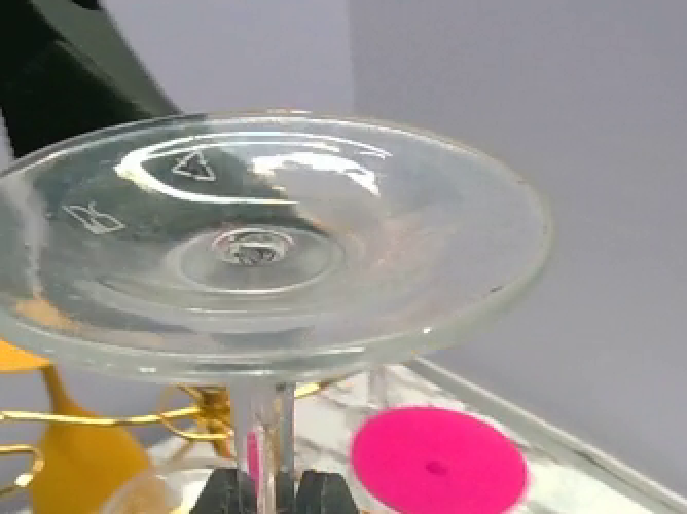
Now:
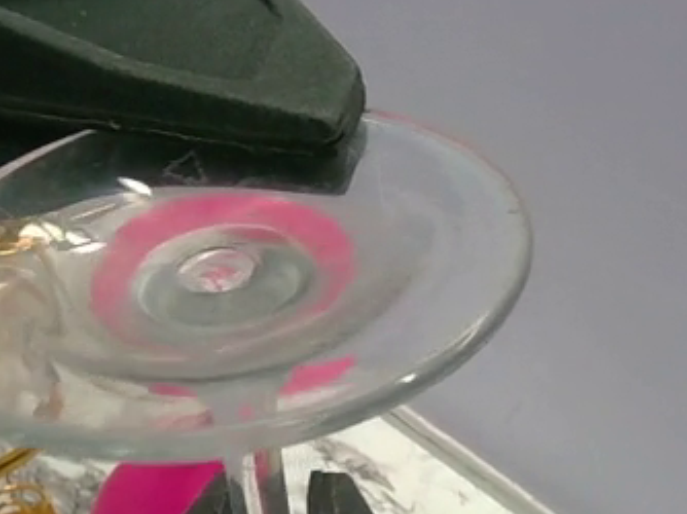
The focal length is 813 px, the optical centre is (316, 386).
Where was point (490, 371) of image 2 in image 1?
out of view
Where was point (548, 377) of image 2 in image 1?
out of view
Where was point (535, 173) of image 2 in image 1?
out of view
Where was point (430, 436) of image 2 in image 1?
[665, 501]
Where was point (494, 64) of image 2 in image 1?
[674, 126]
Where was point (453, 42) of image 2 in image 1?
[628, 111]
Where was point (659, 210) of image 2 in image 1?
out of view
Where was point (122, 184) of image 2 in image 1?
moved
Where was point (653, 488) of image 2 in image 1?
out of view
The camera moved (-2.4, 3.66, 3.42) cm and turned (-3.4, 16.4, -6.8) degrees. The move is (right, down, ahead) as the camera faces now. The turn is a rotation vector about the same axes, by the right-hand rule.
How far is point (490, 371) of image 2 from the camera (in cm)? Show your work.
In image 1: out of view, so can't triangulate
Depth ≈ 75.8 cm
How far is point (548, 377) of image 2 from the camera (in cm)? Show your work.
In image 1: out of view, so can't triangulate
Depth ≈ 72.0 cm
